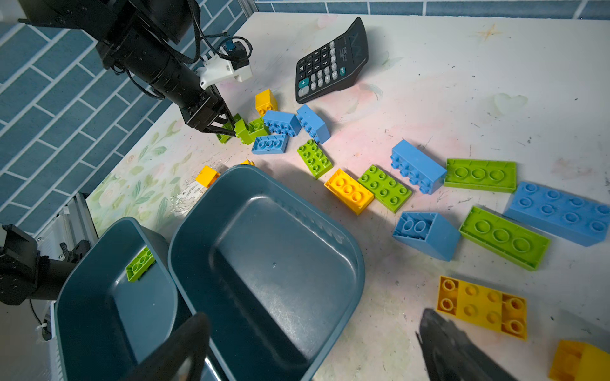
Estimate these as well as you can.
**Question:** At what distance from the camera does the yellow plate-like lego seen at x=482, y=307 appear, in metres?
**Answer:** 0.19m.

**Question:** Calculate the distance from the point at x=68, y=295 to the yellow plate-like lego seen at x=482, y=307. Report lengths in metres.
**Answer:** 0.55m.

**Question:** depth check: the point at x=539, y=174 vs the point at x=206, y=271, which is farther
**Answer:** The point at x=206, y=271.

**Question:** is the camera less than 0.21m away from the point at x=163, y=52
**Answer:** No.

